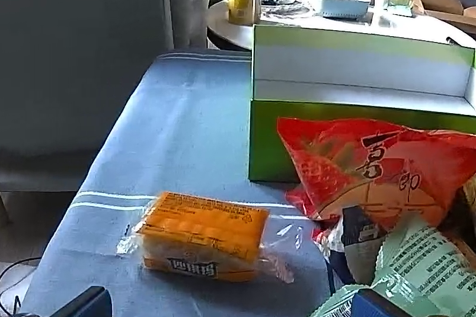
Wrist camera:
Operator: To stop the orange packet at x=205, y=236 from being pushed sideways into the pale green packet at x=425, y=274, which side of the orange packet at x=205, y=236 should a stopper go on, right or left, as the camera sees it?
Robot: Right.
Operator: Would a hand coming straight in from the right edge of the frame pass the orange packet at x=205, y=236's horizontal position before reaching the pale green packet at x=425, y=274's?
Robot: No.
